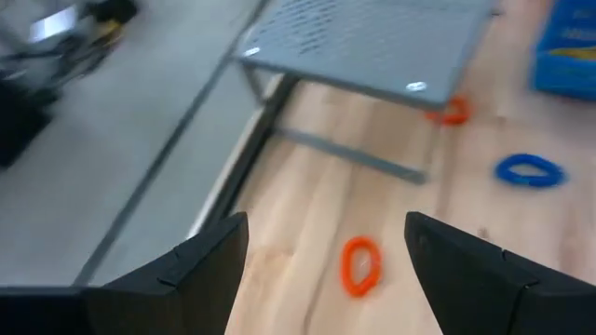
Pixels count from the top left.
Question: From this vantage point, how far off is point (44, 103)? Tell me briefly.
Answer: 222.3 cm.

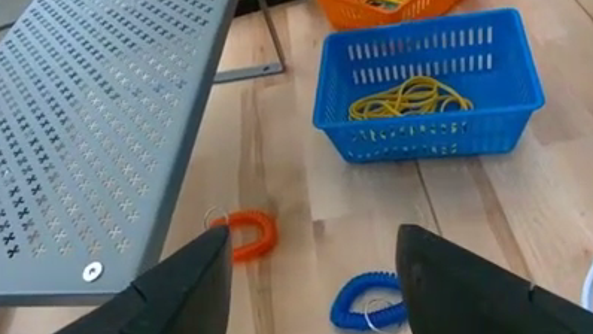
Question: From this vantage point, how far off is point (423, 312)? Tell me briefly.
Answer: 9.4 cm.

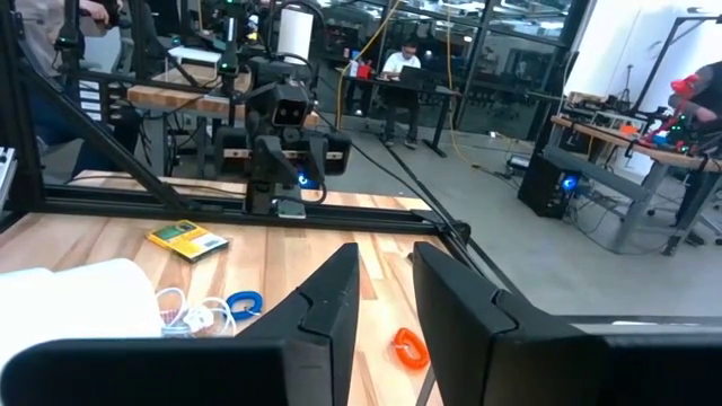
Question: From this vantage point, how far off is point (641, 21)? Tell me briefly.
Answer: 364.4 cm.

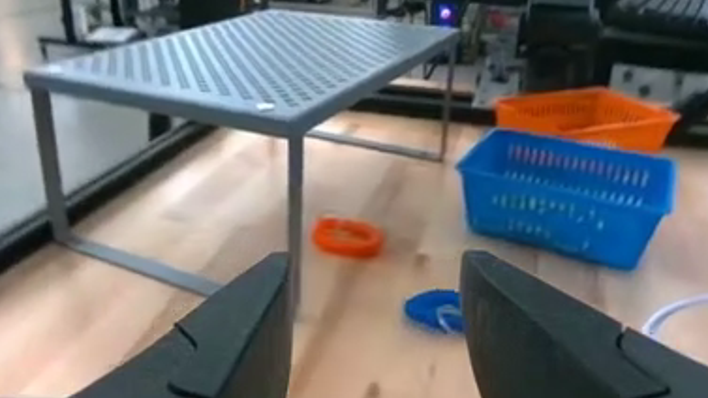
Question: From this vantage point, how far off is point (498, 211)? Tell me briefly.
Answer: 47.9 cm.

